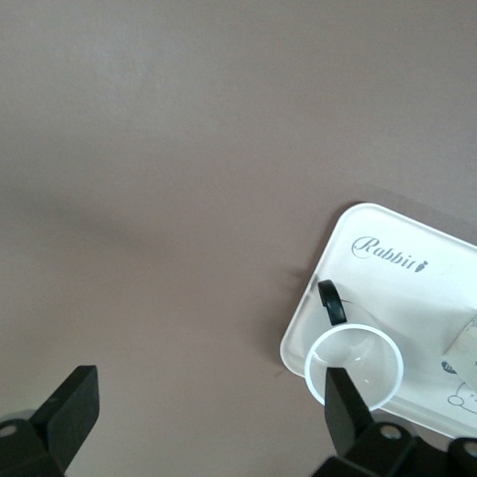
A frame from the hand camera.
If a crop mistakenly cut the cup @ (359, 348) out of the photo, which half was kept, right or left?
Left.
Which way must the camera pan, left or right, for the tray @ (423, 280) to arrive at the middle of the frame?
Right.
